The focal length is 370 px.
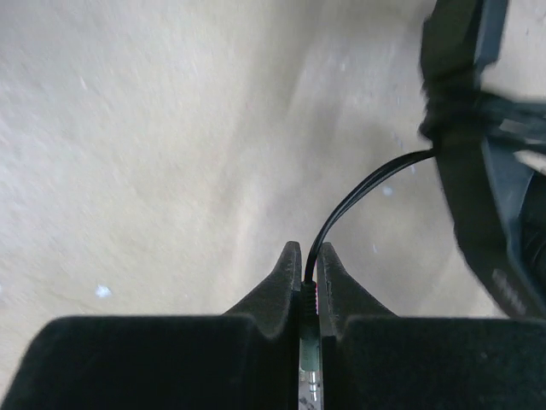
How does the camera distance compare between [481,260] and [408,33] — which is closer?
[481,260]

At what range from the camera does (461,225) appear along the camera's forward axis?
13.0 centimetres

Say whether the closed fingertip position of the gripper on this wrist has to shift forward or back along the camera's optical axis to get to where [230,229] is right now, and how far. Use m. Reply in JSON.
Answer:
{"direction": "forward", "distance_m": 0.054}

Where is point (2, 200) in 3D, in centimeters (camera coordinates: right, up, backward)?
(-11.7, 0.2, -17.4)

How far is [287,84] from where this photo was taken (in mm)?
193

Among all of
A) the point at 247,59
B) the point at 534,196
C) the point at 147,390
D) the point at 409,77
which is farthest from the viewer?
the point at 409,77

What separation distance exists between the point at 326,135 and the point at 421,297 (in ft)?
0.439

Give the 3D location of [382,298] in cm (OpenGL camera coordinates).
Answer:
(7.3, -6.2, -23.9)

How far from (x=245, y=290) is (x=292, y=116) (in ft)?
0.328

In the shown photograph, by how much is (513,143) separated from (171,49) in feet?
0.487

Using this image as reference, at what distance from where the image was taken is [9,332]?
0.187m

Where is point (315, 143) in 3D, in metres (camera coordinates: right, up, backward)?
(0.024, 0.033, -0.203)

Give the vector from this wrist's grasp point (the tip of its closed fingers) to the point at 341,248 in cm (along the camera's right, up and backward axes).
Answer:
(2.7, -0.9, -7.4)

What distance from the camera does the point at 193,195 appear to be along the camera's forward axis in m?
0.194

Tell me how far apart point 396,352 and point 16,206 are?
0.625 ft

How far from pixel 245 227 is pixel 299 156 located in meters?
0.048

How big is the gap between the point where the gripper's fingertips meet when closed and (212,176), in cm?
7.1

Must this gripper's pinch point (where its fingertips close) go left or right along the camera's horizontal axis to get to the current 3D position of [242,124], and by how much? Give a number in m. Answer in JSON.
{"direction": "left", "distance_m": 0.030}

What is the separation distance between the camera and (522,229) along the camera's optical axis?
112mm

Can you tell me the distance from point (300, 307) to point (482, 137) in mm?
75

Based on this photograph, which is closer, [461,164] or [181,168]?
[461,164]

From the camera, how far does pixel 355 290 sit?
0.092 metres

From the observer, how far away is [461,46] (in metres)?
0.108

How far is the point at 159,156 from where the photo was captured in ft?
0.609

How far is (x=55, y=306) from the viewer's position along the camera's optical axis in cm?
18.9

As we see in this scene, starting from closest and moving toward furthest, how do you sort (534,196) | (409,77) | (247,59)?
(534,196), (247,59), (409,77)
